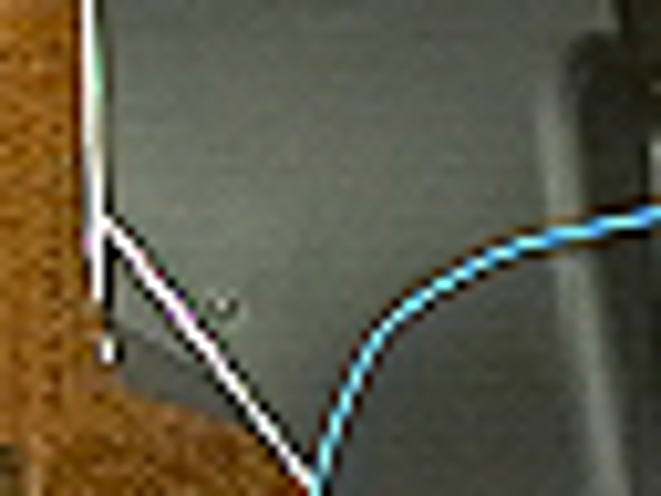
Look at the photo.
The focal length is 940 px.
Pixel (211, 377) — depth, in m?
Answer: 0.411 m or so.
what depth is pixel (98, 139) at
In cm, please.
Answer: 40.9 cm from the camera.
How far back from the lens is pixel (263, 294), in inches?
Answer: 16.2 in, roughly.
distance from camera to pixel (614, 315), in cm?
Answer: The camera is 39.5 cm from pixel (614, 315).
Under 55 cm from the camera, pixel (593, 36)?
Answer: Yep.
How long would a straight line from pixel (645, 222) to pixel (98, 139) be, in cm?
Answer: It's about 22.4 cm.
